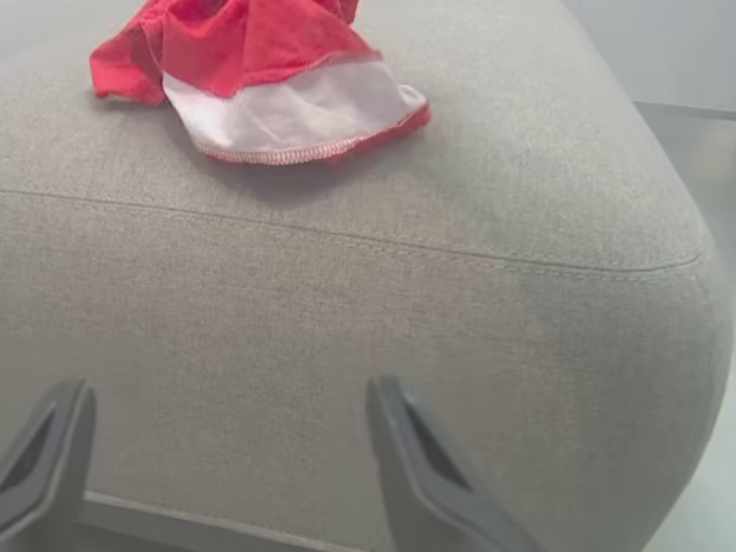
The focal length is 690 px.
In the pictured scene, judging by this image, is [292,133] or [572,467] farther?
[572,467]

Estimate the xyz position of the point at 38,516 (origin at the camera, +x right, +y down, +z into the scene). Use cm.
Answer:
(-3.9, 2.9, 7.5)

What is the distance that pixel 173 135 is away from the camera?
1.312 ft

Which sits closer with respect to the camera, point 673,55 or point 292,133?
point 292,133

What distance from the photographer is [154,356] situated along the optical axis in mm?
382

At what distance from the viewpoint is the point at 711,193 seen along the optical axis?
1326 mm

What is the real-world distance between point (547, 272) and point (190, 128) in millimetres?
199

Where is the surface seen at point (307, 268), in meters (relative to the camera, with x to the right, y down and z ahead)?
(-0.032, -0.003, 0.362)

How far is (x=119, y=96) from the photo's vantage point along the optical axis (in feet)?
1.393

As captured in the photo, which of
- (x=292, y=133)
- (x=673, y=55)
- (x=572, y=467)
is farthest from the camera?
(x=673, y=55)

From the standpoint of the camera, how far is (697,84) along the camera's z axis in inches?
57.48

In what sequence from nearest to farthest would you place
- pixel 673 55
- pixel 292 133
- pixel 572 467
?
pixel 292 133, pixel 572 467, pixel 673 55

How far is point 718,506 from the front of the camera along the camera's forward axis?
0.700 m

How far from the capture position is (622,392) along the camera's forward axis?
1.240 ft

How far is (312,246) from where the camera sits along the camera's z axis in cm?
36.3

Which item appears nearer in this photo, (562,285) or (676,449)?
(562,285)

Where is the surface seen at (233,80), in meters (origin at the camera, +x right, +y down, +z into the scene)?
(-0.071, -0.103, 0.359)

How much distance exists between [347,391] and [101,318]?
0.146m

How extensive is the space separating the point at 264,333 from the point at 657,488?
9.49 inches

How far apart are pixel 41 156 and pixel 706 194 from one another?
120.6 centimetres

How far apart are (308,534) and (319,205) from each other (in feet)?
0.717

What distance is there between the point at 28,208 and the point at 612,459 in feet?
1.158

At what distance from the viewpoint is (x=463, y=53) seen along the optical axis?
0.539 metres
